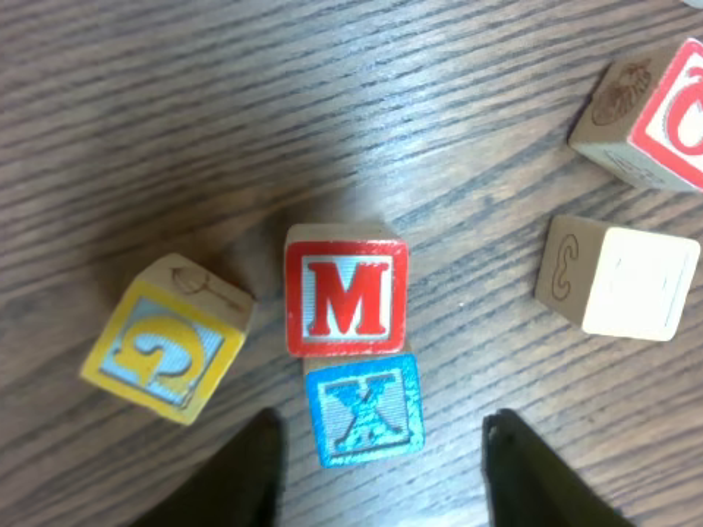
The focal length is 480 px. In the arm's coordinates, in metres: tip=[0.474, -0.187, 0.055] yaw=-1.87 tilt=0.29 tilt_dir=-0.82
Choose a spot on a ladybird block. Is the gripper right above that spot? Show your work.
Ladybird block: at (674, 110)
Where the gripper would land: (362, 376)
Error right in the picture ≈ 0.080 m
Error up in the picture ≈ 0.067 m
Picture right, in the arm's axes = (cos(yaw), sin(yaw)) = (cos(-1.87), sin(-1.87)) = (-0.295, -0.956)
Picture up, in the arm's axes = (-sin(yaw), cos(yaw)) = (0.956, -0.295)
Move = error right * picture right + error up * picture up = 0.080 * (-0.295, -0.956) + 0.067 * (0.956, -0.295) = (0.040, -0.096) m
New position = tip + move = (0.474, -0.187) + (0.040, -0.096) = (0.514, -0.283) m
Length of the move = sqrt(0.040^2 + (-0.096)^2) = 0.104 m
Lined up (within 0.02 m)? 0.104 >= 0.02, so no
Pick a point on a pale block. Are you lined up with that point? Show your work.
Pale block: at (618, 270)
Where the gripper would land: (362, 376)
Error right in the picture ≈ 0.069 m
Error up in the picture ≈ 0.025 m
Picture right, in the arm's axes = (cos(yaw), sin(yaw)) = (cos(-1.87), sin(-1.87)) = (-0.295, -0.956)
Picture up, in the arm's axes = (-sin(yaw), cos(yaw)) = (0.956, -0.295)
Move = error right * picture right + error up * picture up = 0.069 * (-0.295, -0.956) + 0.025 * (0.956, -0.295) = (0.004, -0.073) m
New position = tip + move = (0.474, -0.187) + (0.004, -0.073) = (0.478, -0.260) m
Length of the move = sqrt(0.004^2 + (-0.073)^2) = 0.073 m
Lined up (within 0.02 m)? 0.073 >= 0.02, so no
